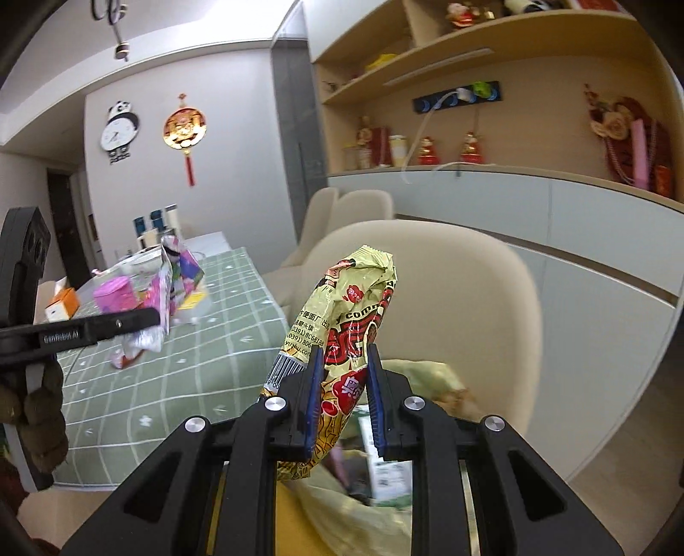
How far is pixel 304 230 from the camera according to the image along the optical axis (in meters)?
1.571

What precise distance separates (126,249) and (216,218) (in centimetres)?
88.6

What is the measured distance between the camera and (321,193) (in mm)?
1434

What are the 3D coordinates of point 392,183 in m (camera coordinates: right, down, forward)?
(0.200, -0.417, 0.990)

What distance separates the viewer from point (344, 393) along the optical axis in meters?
0.106

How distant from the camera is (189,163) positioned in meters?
1.735

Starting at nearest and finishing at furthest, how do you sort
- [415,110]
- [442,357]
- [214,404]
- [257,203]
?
[214,404] → [442,357] → [415,110] → [257,203]

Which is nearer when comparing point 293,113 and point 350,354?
point 350,354

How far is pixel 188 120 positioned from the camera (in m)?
1.585

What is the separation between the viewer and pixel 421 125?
1.061m

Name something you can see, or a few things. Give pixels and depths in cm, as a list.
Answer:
- yellow-green bag (359,513): 16.1 cm
- crumpled yellow-green noodle packet (354,308): 12.7 cm

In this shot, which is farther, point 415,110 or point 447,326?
point 415,110

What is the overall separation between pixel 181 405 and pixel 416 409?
0.913ft

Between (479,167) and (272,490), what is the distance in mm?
814

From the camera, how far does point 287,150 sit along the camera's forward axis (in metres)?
1.926

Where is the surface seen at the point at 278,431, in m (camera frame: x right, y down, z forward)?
(-0.019, 0.041, 0.066)

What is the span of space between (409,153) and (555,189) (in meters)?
0.884

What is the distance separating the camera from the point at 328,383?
4.19 inches
